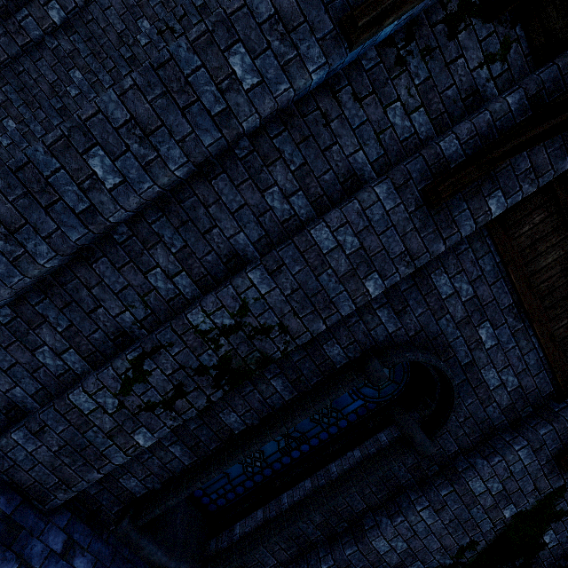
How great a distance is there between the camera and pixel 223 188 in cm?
289

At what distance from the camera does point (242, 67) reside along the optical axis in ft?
7.95

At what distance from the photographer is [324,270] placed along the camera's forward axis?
2881 millimetres

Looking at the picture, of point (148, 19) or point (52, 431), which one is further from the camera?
point (148, 19)

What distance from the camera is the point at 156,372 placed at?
2.94 m

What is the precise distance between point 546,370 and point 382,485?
8.82 feet

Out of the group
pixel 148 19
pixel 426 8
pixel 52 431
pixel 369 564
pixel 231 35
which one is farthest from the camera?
pixel 148 19

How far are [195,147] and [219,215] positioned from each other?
0.66m

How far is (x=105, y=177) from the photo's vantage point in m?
2.50

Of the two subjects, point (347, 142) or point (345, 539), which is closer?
point (347, 142)

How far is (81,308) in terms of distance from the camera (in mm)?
3012

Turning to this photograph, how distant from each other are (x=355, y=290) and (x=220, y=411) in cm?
216

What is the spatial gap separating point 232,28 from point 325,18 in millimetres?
786

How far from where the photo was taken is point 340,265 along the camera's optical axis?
9.47 feet

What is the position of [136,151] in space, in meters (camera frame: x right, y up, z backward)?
(-1.29, 1.16, -2.48)

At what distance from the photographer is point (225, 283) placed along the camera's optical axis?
2920mm

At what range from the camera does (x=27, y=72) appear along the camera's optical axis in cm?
498

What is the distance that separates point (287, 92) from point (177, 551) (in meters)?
5.43

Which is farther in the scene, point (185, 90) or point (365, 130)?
point (365, 130)

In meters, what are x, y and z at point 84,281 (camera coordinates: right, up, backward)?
(-2.07, 0.02, -2.96)

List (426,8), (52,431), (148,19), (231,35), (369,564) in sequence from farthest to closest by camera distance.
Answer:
1. (148,19)
2. (369,564)
3. (52,431)
4. (426,8)
5. (231,35)

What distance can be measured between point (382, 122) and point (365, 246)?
4.23ft

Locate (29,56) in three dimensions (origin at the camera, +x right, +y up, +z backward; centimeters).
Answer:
(-442, 395, -493)
